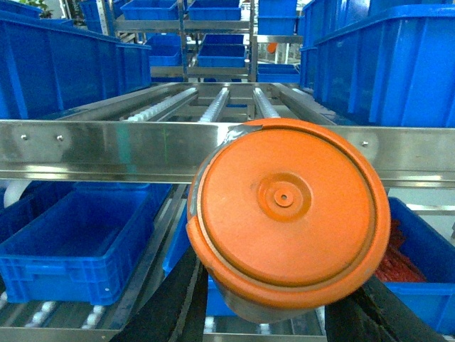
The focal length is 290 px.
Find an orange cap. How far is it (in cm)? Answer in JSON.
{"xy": [289, 228], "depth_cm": 6.4}
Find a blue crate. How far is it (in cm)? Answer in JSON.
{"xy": [402, 67], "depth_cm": 39.0}
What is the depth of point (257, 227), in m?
0.064
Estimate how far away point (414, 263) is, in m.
0.927
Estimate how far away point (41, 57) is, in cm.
49.4
